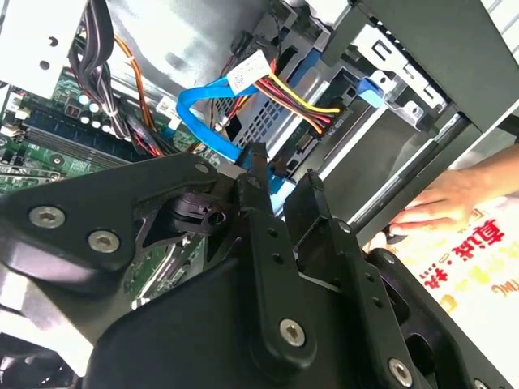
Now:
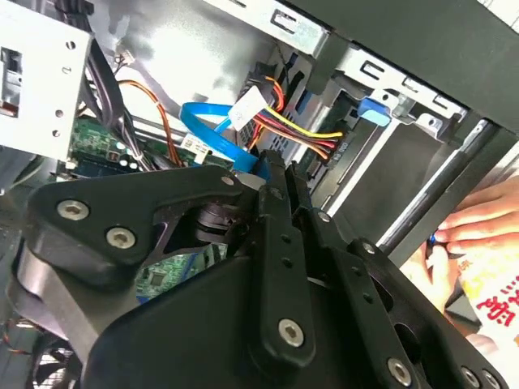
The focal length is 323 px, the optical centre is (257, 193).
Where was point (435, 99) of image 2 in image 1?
[426, 88]
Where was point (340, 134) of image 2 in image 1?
[338, 110]
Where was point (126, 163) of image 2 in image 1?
[88, 120]
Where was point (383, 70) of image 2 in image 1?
[391, 52]
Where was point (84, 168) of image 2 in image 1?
[38, 120]
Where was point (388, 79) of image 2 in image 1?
[392, 61]
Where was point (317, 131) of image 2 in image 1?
[314, 105]
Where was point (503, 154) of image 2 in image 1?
[466, 147]
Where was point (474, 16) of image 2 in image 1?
[474, 15]
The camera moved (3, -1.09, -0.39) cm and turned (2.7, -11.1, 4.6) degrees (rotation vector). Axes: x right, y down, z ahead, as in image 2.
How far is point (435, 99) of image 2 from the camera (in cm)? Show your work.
Match in image 1: (426, 88)
Lens distortion: small
Corrected for the turn = (426, 88) rotated by (-2.7, 11.1, -4.6) degrees = (502, 75)
Shift in x = 502 − 435 = 67 px
Pixels from centre = 502 − 257 = 245 px
Depth = (focal length × move right − pixels from centre × move ahead) ÷ shift = (323 × 3 − 245 × (-0.39)) ÷ 67 = (969 − (-95.55)) ÷ 67 = 1064.55 ÷ 67 = 15.9 cm
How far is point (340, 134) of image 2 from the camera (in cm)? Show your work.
Match in image 1: (338, 110)
Lens distortion: small
Corrected for the turn = (338, 110) rotated by (-2.7, 11.1, -4.6) degrees = (400, 112)
Shift in x = 400 − 340 = 60 px
Pixels from centre = 400 − 257 = 143 px
Depth = (focal length × move right − pixels from centre × move ahead) ÷ shift = (323 × 3 − 143 × (-0.39)) ÷ 60 = (969 − (-55.77)) ÷ 60 = 1024.77 ÷ 60 = 17.1 cm
